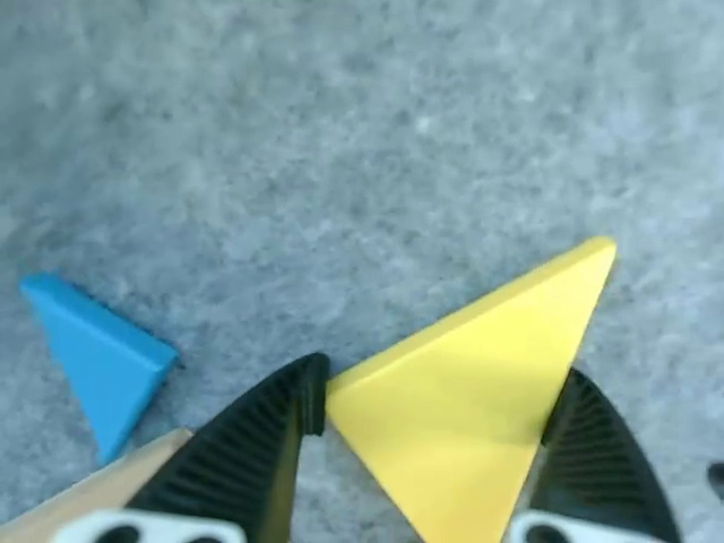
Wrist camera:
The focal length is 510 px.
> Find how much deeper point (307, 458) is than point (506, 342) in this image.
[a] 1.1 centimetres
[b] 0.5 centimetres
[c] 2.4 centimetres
[c] 2.4 centimetres
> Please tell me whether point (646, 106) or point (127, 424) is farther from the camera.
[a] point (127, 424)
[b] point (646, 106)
[a] point (127, 424)
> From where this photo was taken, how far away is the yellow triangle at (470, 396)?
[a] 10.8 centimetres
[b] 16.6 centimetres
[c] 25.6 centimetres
[a] 10.8 centimetres
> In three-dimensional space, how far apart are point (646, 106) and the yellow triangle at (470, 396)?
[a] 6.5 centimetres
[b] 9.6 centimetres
[a] 6.5 centimetres
